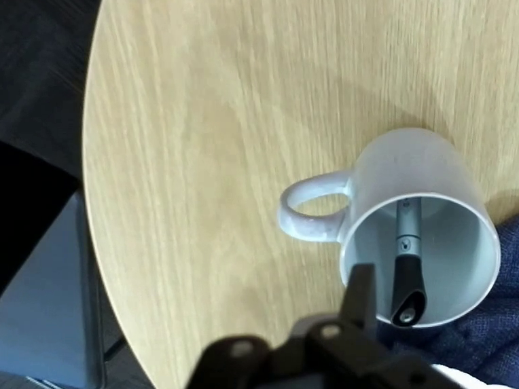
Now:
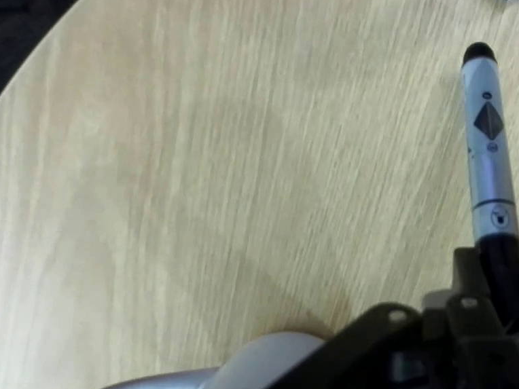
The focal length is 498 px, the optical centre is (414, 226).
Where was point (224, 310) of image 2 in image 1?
[335, 135]
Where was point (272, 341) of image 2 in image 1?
[385, 142]
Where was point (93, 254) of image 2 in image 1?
[219, 118]
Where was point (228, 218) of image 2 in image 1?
[320, 54]
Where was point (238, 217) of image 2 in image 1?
[328, 50]
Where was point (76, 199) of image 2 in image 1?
[193, 74]
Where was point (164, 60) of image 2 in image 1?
out of view
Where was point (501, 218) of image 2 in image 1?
moved
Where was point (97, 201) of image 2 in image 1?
[210, 70]
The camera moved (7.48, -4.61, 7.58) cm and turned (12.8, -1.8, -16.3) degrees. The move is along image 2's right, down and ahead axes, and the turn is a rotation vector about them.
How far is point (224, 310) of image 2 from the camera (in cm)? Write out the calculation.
Match in image 1: (335, 135)
Lens distortion: small
Corrected for the turn = (335, 135) rotated by (-12.8, 1.8, 16.3) degrees = (365, 230)
Parallax in x = 365 - 224 = 141 px
Pixels from centre = 365 - 414 = -49 px
Depth = (focal length * move right - pixels from centre * move ahead) / parallax = (498 * 7.48 - (-49) * 7.58) / 141 = (3725.04 - (-371.42)) / 141 = 4096.46 / 141 = 29.1 cm
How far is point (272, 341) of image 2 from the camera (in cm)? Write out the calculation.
Match in image 1: (385, 142)
Lens distortion: small
Corrected for the turn = (385, 142) rotated by (-12.8, 1.8, 16.3) degrees = (410, 250)
Parallax in x = 410 - 272 = 138 px
Pixels from centre = 410 - 414 = -4 px
Depth = (focal length * move right - pixels from centre * move ahead) / parallax = (498 * 7.48 - (-4) * 7.58) / 138 = (3725.04 - (-30.32)) / 138 = 3755.36 / 138 = 27.2 cm
